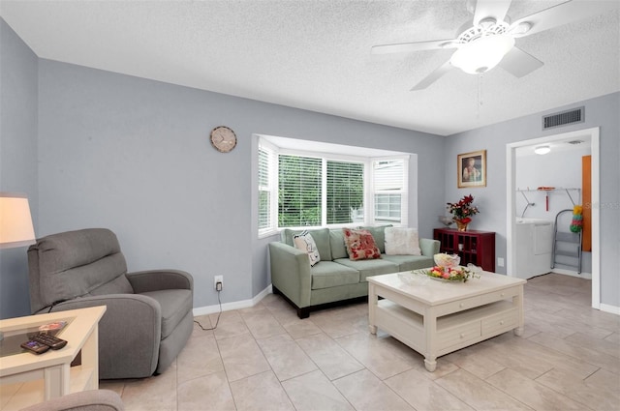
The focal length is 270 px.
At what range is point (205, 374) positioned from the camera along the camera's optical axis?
6.24 feet

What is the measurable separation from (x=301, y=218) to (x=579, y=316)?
346 centimetres

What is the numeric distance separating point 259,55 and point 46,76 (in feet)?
6.16

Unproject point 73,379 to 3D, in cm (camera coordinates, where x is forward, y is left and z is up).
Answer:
(138, 123, -90)

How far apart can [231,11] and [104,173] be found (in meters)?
1.89

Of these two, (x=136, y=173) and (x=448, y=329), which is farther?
(x=136, y=173)

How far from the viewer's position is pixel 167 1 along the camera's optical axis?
1.67 metres

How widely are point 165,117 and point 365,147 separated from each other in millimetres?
2686

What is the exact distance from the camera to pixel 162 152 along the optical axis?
8.96ft

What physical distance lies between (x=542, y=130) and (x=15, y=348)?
207 inches

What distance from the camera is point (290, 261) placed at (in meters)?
2.96

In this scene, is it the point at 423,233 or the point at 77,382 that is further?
the point at 423,233

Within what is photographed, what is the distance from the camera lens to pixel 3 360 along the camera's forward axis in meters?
1.04

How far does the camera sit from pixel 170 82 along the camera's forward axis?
2.76m

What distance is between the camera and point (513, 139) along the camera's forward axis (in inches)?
153

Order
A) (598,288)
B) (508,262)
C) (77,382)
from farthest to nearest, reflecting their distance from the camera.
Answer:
(508,262) > (598,288) > (77,382)

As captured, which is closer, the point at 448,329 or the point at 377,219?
the point at 448,329

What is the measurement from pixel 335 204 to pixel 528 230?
314 cm

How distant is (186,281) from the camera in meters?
2.39

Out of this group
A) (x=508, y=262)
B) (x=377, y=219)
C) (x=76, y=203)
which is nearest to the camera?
(x=76, y=203)

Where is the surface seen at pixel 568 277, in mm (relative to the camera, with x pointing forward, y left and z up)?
(4402, -4263, -1184)

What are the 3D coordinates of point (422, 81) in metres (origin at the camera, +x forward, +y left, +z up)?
(2.09, -0.89, 0.97)

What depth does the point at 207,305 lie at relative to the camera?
116 inches
